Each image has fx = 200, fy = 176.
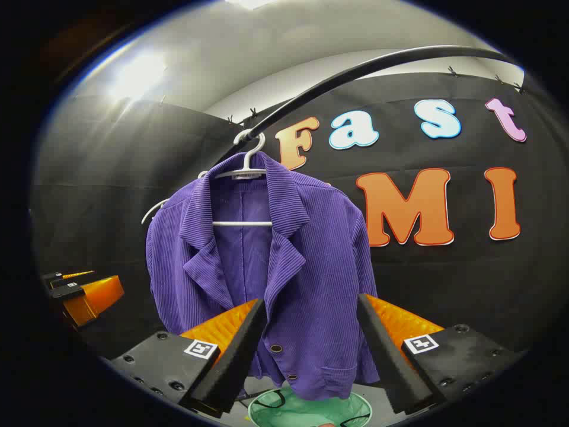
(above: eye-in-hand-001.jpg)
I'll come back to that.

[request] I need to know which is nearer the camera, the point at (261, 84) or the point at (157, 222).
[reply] The point at (157, 222).
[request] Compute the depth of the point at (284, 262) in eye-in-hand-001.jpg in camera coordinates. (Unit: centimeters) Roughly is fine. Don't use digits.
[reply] Twenty-five centimetres.
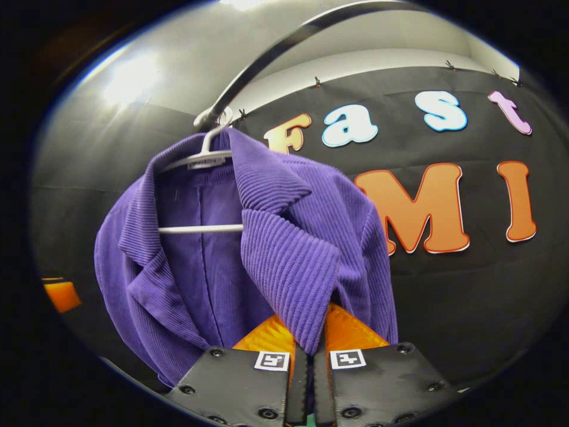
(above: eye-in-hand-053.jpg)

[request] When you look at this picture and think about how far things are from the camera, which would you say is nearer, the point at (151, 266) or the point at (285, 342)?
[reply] The point at (285, 342).
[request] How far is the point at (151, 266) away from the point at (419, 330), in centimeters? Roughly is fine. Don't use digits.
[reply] Seventy-seven centimetres.
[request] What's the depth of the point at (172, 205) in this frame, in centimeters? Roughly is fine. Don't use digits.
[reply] Twenty-three centimetres.
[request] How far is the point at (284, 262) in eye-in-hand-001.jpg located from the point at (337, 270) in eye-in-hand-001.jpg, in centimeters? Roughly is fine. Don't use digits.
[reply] Eight centimetres.
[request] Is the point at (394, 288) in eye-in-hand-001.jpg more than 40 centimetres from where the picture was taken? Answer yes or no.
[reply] Yes.
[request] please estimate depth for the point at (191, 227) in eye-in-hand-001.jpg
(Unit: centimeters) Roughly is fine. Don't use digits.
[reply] Thirty centimetres.
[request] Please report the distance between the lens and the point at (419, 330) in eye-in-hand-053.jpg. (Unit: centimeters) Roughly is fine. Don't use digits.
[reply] Forty-one centimetres.
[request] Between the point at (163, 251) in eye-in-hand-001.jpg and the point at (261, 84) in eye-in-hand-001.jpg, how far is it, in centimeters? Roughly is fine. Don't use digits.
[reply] Two hundred twenty-seven centimetres.
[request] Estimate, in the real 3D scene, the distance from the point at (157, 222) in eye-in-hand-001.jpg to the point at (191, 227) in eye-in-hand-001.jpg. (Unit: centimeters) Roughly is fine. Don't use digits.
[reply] Ten centimetres.
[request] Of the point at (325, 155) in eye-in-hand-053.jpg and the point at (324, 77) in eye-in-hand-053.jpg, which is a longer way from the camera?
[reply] The point at (324, 77) in eye-in-hand-053.jpg.
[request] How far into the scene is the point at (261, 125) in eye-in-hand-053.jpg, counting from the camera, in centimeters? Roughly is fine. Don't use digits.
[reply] One hundred six centimetres.
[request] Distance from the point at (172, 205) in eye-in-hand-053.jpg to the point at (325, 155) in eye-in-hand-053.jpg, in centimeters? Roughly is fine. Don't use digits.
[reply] Sixty-six centimetres.
